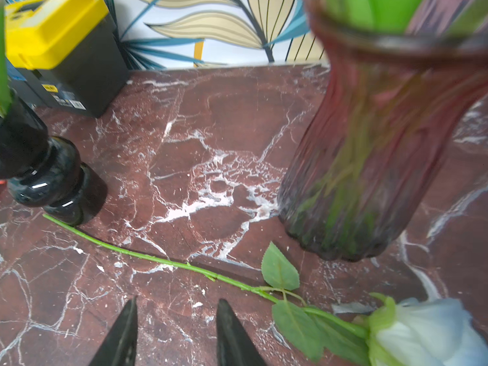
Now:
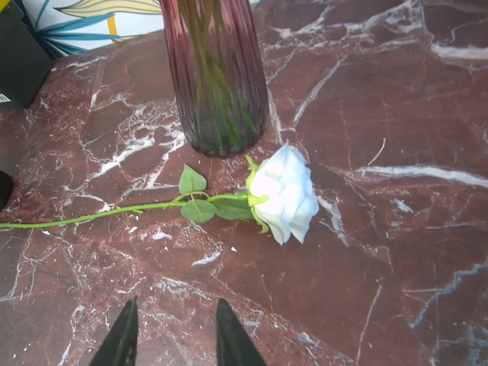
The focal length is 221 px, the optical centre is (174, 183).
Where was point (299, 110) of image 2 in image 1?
[436, 224]
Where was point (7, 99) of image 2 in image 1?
[83, 107]
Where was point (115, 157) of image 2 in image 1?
[185, 205]
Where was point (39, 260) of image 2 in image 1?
[90, 298]
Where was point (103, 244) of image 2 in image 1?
[161, 309]
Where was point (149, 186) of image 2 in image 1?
[222, 257]
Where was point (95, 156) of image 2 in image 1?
[162, 196]
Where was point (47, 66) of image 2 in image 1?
[124, 78]
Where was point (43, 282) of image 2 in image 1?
[91, 327]
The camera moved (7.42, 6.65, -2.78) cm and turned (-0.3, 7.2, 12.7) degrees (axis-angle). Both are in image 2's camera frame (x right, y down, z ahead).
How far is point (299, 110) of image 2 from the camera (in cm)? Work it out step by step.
In image 1: (436, 224)
Lens distortion: small
Corrected for the turn = (436, 224) rotated by (0.3, -7.2, -12.7) degrees = (380, 169)
Shift in x = 380 - 299 = 81 px
Pixels from centre = 380 - 174 = 206 px
Depth = (focal length * move right - pixels from centre * move ahead) / shift = (221 * 7.42 - 206 * (-2.78)) / 81 = (1639.82 - (-572.68)) / 81 = 2212.5 / 81 = 27.3 cm
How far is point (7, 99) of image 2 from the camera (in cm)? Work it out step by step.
In image 1: (83, 107)
Lens distortion: small, but non-square pixels can throw off triangulation
Depth by eye: about 47.3 cm
